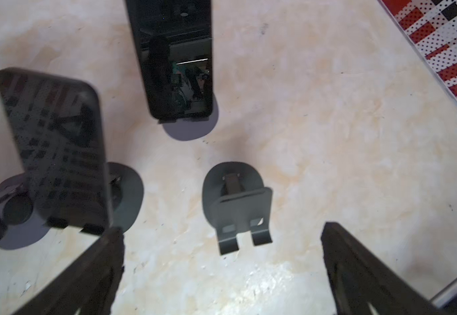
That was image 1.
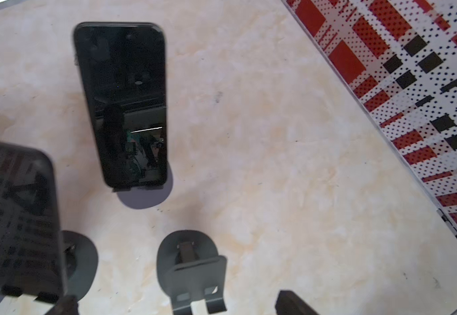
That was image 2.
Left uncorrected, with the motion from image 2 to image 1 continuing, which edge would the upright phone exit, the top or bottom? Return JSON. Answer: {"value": "top"}
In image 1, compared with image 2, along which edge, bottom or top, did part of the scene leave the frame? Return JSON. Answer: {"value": "top"}
